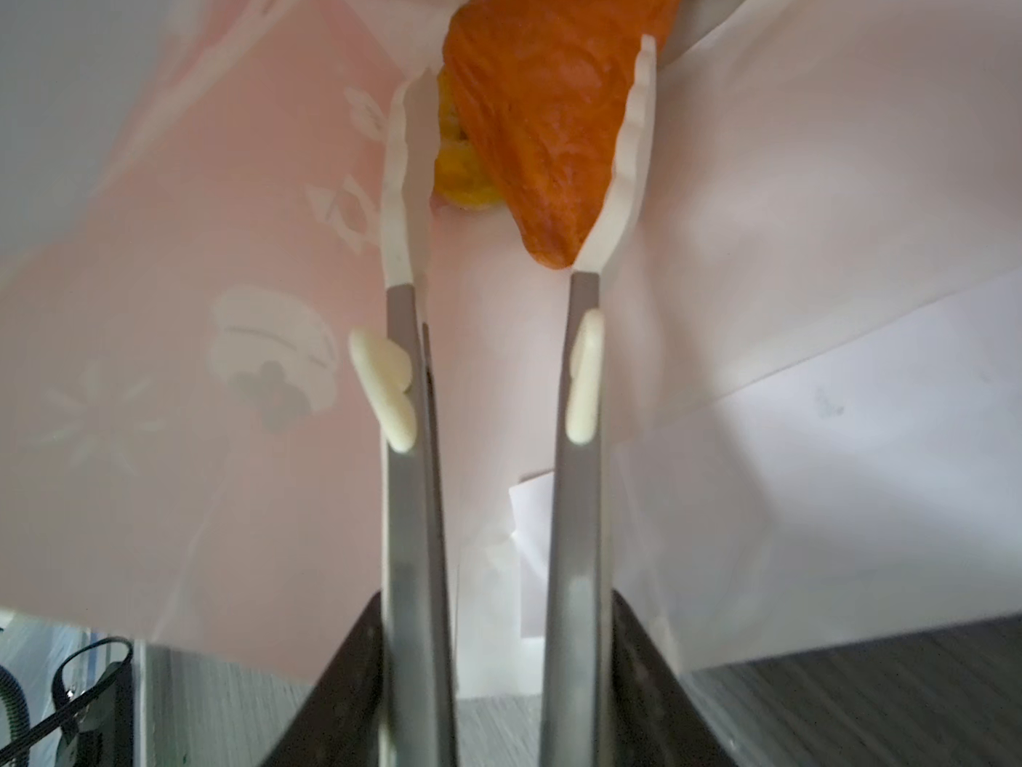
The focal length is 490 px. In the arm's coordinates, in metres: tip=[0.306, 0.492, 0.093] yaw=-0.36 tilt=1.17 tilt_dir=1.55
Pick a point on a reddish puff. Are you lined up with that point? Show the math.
Reddish puff: pixel (541, 47)
Going straight down, the gripper lands at: (492, 615)
Error right in the picture ≈ 0.029 m
Error up in the picture ≈ 0.144 m
Picture right, in the arm's axes = (cos(yaw), sin(yaw)) = (cos(-0.36), sin(-0.36)) = (0.936, -0.352)
Picture up, in the arm's axes = (-sin(yaw), cos(yaw)) = (0.352, 0.936)
Move = error right × picture right + error up × picture up = 0.029 × (0.936, -0.352) + 0.144 × (0.352, 0.936) = (0.078, 0.125) m
New position = tip + move = (0.306, 0.492) + (0.078, 0.125) = (0.384, 0.617) m
Length of the move = √(0.078² + 0.125²) = 0.147 m
Lined up (within 0.02 m)? 0.147 ≥ 0.02, so no
